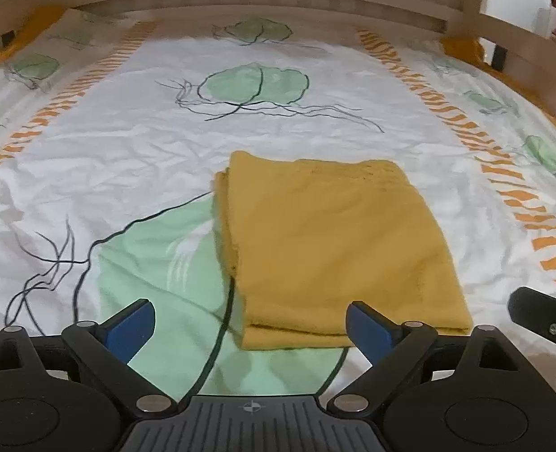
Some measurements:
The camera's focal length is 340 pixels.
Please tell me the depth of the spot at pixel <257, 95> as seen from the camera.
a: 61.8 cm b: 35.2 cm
a
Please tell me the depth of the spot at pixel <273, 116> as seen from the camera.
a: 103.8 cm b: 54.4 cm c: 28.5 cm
b
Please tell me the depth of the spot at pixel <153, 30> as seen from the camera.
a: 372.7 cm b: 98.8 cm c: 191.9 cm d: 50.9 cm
b
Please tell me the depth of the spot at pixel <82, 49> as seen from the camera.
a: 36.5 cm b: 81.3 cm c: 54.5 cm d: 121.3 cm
b
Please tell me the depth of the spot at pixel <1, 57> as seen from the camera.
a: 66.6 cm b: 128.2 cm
a
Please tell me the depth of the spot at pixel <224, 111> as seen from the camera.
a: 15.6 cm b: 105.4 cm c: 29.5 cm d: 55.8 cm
d
